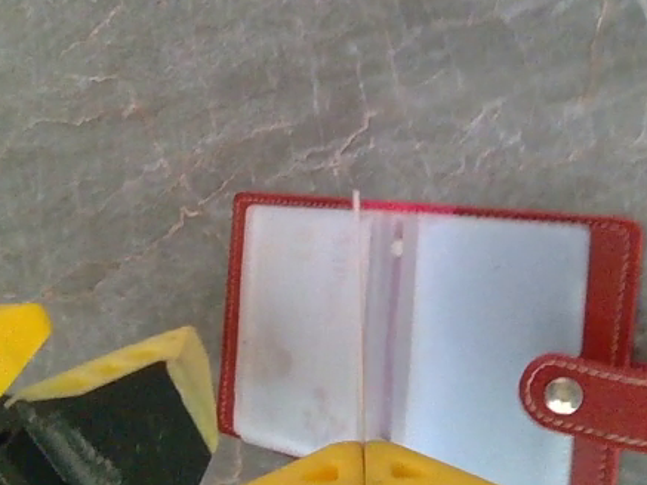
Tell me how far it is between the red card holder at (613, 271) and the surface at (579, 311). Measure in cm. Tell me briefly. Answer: About 1.6 centimetres.
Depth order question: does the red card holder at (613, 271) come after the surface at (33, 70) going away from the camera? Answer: Nope
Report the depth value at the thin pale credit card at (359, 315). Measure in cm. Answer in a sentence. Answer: It's about 21.6 centimetres away.
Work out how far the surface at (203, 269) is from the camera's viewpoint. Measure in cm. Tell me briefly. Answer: Depth: 26.8 centimetres.
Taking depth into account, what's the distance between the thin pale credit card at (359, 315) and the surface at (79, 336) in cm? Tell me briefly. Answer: Around 18.5 centimetres, point to point.
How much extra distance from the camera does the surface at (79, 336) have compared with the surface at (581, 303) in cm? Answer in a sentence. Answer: The gap is 15.5 centimetres.
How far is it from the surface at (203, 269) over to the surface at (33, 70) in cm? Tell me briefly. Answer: Straight line: 18.4 centimetres.
